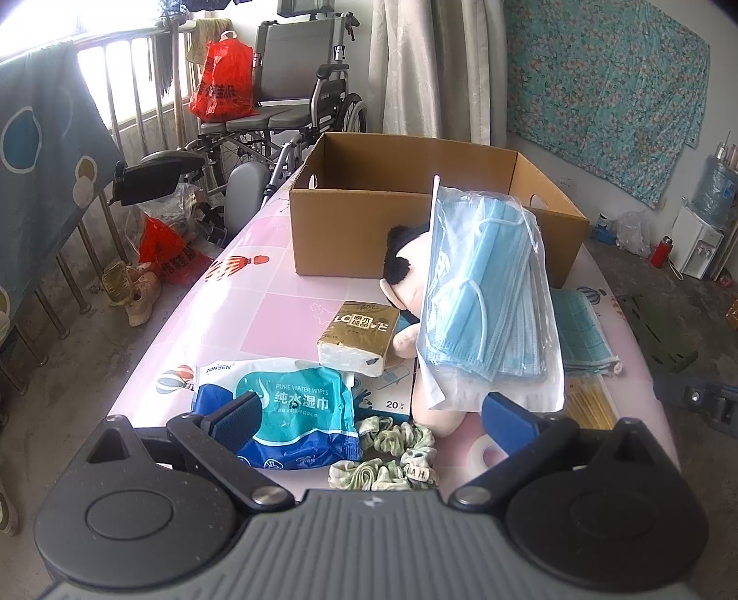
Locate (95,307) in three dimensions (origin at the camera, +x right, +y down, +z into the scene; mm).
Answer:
(-1228, -25, 1162)

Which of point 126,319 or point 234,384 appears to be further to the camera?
point 126,319

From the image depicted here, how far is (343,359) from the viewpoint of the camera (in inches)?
11.47

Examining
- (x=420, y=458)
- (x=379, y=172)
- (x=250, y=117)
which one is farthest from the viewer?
(x=250, y=117)

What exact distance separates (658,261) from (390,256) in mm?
2094

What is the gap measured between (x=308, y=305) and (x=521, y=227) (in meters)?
0.26

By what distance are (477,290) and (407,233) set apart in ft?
0.43

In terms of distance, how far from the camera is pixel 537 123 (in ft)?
4.83

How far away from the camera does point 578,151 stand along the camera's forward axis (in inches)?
59.31

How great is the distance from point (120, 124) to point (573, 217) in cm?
172.2

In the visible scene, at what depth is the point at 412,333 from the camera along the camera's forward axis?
299 mm

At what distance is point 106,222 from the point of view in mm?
1206

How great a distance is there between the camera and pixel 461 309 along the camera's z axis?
27.3 centimetres

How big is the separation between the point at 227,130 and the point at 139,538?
138.0 cm

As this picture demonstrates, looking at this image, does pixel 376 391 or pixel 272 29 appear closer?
pixel 376 391

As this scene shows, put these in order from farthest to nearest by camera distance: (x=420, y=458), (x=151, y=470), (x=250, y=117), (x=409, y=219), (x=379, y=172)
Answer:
(x=250, y=117) → (x=379, y=172) → (x=409, y=219) → (x=420, y=458) → (x=151, y=470)

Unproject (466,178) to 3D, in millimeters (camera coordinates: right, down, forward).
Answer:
(197, -276, 646)

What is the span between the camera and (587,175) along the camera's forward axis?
5.246 feet

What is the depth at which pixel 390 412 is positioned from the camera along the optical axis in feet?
0.98

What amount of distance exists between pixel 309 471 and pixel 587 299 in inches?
17.13

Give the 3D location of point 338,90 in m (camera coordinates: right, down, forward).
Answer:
(-0.140, -0.985, 1.281)

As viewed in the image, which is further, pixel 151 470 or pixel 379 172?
pixel 379 172

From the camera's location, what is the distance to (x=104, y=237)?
1.21 m
